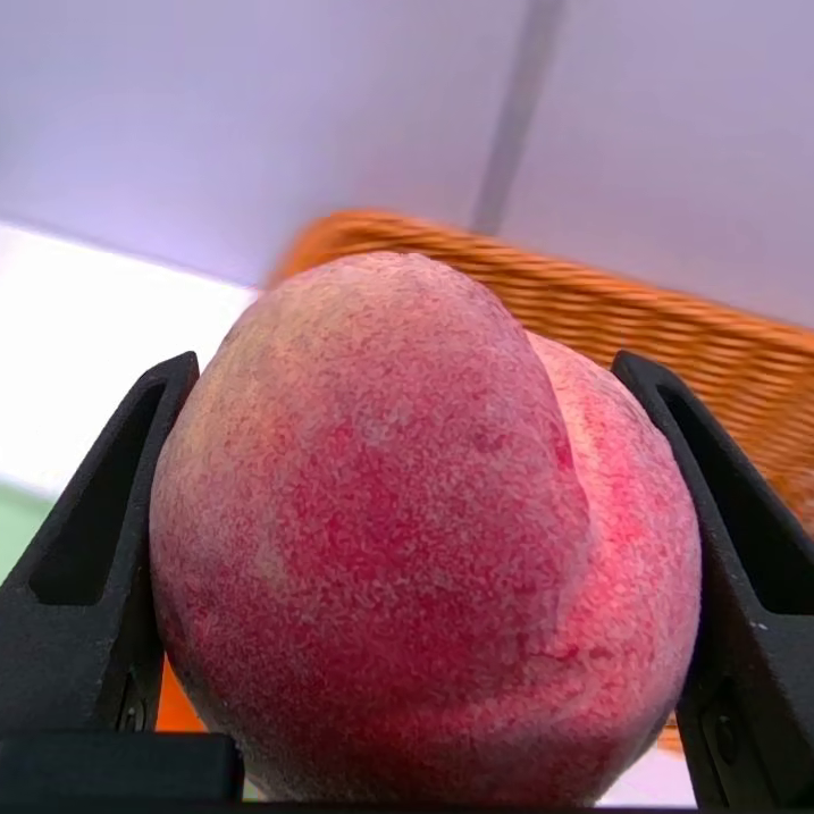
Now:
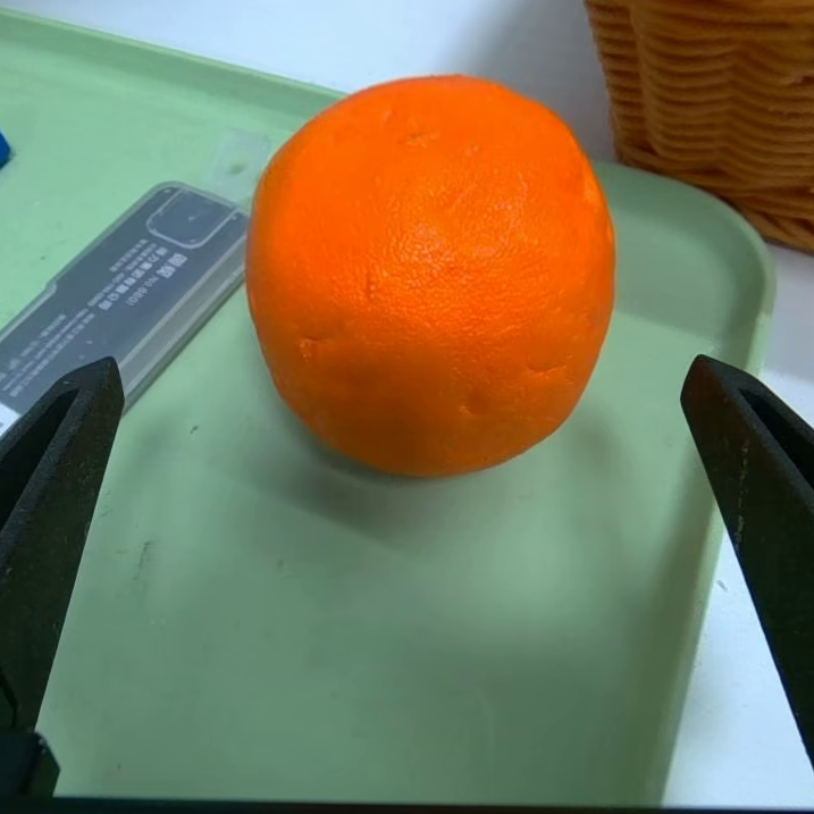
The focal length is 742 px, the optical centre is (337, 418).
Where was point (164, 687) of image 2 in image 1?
out of view
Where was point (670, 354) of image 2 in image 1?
hidden
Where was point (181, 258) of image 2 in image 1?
out of view
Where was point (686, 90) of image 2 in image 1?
hidden
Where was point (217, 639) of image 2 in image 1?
out of view
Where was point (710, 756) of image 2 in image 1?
out of view
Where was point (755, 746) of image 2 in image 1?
out of view
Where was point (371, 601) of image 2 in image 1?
out of view
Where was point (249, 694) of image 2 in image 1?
out of view
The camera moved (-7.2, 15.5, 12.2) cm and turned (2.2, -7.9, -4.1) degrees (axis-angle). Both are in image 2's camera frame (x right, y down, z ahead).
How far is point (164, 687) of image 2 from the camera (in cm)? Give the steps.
Same point in image 1: out of view, so can't triangulate
Depth: about 14.7 cm
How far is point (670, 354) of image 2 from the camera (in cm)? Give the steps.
Same point in image 1: hidden, so can't triangulate
Depth: about 19.2 cm
